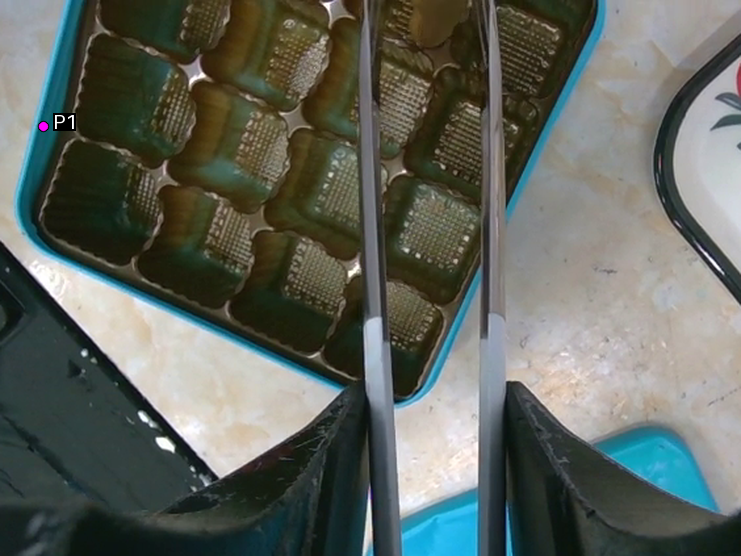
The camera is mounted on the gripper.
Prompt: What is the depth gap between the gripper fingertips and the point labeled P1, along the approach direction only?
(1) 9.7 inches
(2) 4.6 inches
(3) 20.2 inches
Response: 2

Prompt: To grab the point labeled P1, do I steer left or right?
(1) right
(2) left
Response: 2

